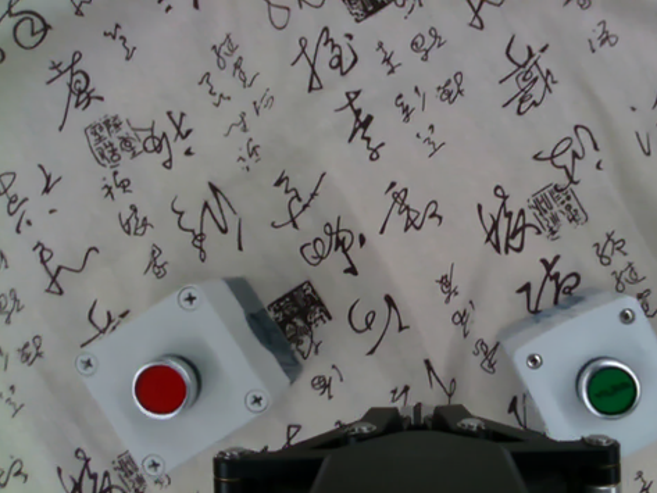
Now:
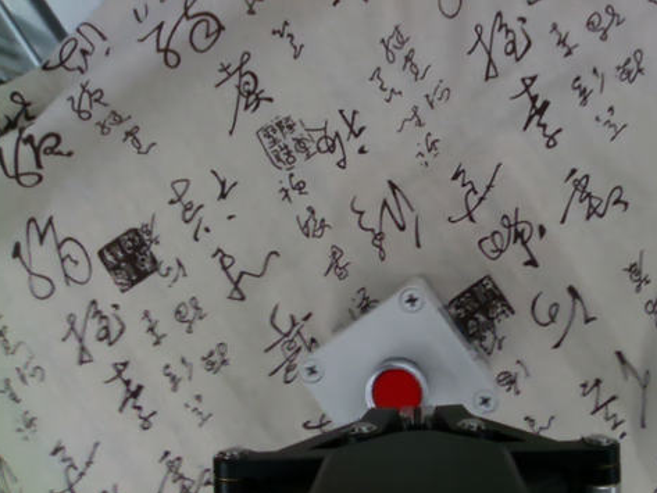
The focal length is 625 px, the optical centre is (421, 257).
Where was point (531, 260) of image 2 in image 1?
[350, 268]
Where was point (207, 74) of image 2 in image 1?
[36, 70]
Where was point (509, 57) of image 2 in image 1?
[334, 71]
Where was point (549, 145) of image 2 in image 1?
[372, 157]
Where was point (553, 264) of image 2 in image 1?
[371, 273]
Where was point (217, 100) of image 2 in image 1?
[47, 96]
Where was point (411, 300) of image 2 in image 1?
[190, 299]
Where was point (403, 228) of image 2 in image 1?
[225, 230]
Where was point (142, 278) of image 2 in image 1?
out of view
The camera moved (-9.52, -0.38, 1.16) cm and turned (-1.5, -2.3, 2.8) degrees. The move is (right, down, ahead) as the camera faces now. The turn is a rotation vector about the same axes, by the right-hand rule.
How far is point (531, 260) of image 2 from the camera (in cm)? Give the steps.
In image 1: (350, 268)
Lens distortion: small
Corrected for the turn = (350, 268) rotated by (1.5, 2.3, -2.8) degrees = (376, 254)
Shift in x = 376 - 531 = -155 px
Pixels from centre = 376 - 421 = -45 px
Depth = (focal length * move right - pixels from centre * move ahead) / shift = (625 * (-9.52) - (-45) * 1.16) / (-155) = (-5950 - (-52.2)) / (-155) = -5897.8 / (-155) = 38.1 cm
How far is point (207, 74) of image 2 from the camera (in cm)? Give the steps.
In image 1: (36, 70)
Lens distortion: small
Corrected for the turn = (36, 70) rotated by (1.5, 2.3, -2.8) degrees = (58, 75)
Shift in x = 58 - 207 = -149 px
Pixels from centre = 58 - 421 = -363 px
Depth = (focal length * move right - pixels from centre * move ahead) / shift = (625 * (-9.52) - (-363) * 1.16) / (-149) = (-5950 - (-421.08)) / (-149) = -5528.92 / (-149) = 37.1 cm
